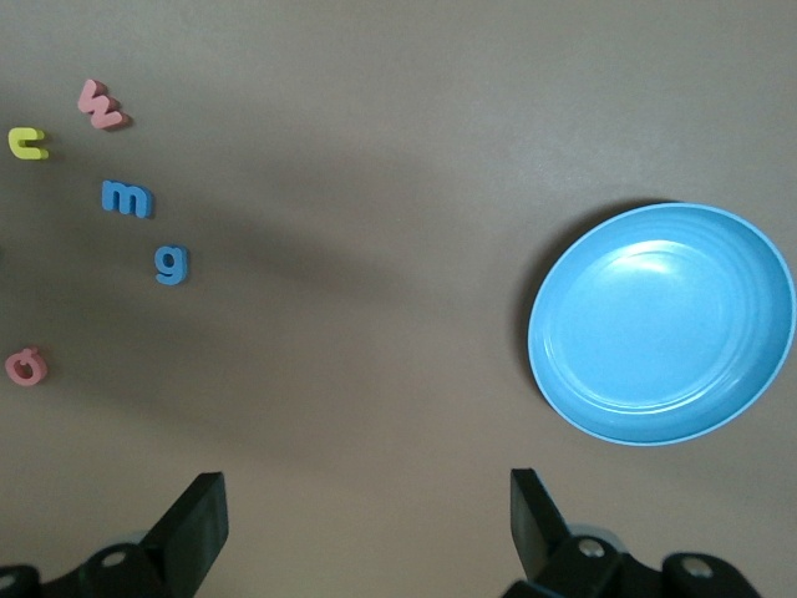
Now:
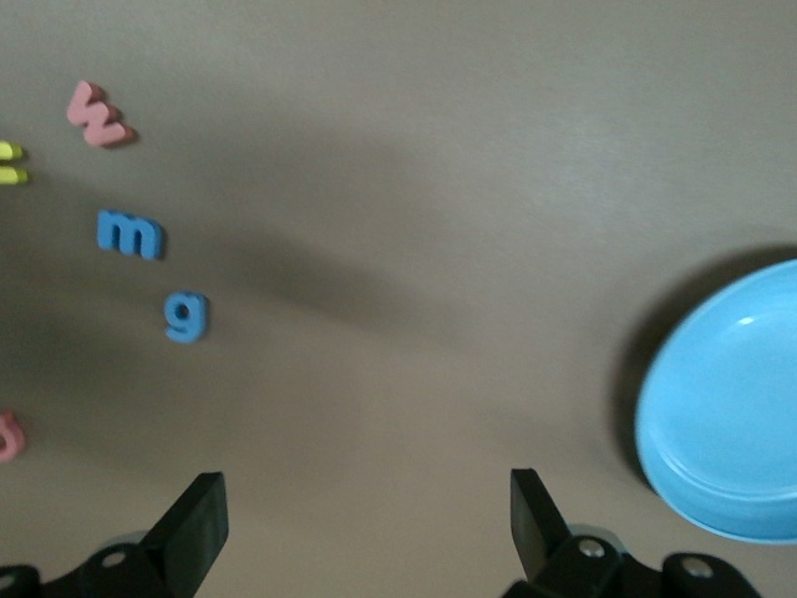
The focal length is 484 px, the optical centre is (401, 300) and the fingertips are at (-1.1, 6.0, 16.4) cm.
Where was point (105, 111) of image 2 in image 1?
[107, 102]
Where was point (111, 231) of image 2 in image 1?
[112, 195]
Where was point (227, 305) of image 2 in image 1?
[206, 257]
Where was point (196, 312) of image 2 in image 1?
[179, 260]
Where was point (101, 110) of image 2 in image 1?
[104, 101]
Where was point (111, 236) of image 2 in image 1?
[112, 199]
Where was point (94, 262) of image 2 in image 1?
[98, 219]
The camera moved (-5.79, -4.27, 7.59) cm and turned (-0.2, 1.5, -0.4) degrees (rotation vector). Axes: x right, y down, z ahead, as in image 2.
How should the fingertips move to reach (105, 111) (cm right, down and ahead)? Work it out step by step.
Match in image 1: (107, 102)
Lens distortion: small, but the shift is too small to rely on once the turn is undone
Estimated depth ≈ 27.6 cm
Right of the camera ≈ -17.1 cm
Down from the camera ≈ -11.0 cm
Offset = (right, down, depth) - fingertips = (-17.1, -11.0, 27.6) - (-1.1, 6.0, 16.4) = (-16.0, -17.0, 11.2) cm
If I closed now, would that point be between the fingertips? no
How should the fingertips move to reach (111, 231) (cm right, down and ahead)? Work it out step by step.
Match in image 1: (112, 195)
Lens distortion: small
Without the rotation = (112, 195) rotated by (0.2, -1.5, 0.4) degrees = (95, 189)
Disparity in y = 189 - 231 = -42 px
Pixels from centre = 189 - 300 = -111 px
Depth = (focal length · move down - pixels from centre · move ahead) / disparity = (484 · (-4.27) - (-111) · 7.59) / (-42) = (-2066.68 - (-842.49)) / (-42) = -1224.19 / (-42) = 29.1 cm
Right of the camera ≈ -17.6 cm
Down from the camera ≈ -4.3 cm
Offset = (right, down, depth) - fingertips = (-17.6, -4.3, 29.1) - (-1.1, 6.0, 16.4) = (-16.5, -10.3, 12.7) cm
If I closed now, would that point be between the fingertips? no
